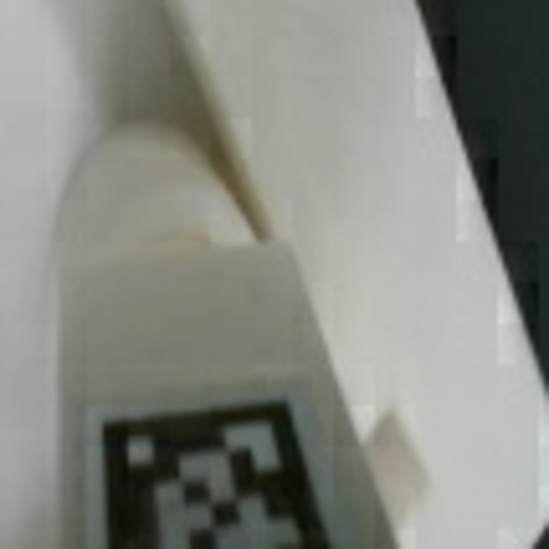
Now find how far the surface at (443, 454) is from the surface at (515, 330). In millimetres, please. Around 15mm.
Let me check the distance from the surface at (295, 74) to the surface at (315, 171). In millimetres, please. roughly 9mm
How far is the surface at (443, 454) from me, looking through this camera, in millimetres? I'd say 132mm.
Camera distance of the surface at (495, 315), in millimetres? The depth is 130mm.
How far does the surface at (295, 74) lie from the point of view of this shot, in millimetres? 113mm from the camera.
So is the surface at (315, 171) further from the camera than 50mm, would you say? yes
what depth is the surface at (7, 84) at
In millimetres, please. Roughly 126mm.
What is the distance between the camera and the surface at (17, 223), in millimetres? The surface at (17, 223) sits about 130mm away.
